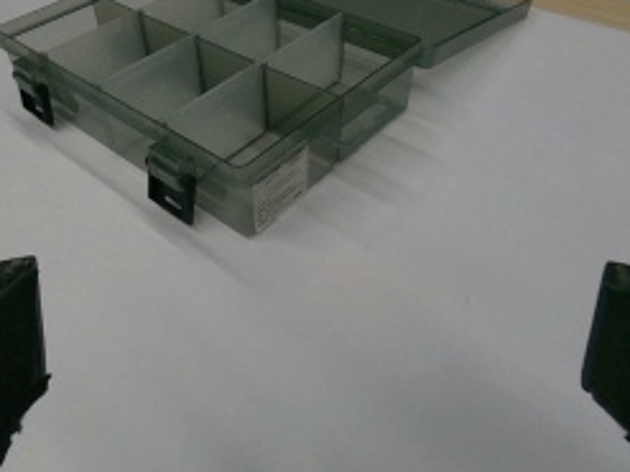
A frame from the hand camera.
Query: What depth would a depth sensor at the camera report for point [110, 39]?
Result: 0.297 m
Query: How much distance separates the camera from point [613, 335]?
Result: 0.081 m
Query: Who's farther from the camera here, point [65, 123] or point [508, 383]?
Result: point [65, 123]
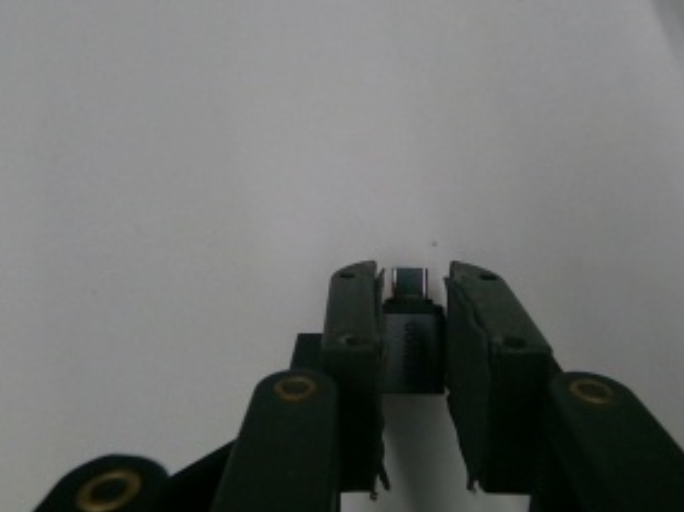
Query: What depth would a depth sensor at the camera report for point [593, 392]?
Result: 0.065 m
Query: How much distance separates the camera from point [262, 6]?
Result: 0.144 m
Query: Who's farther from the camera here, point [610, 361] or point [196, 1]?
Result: point [196, 1]
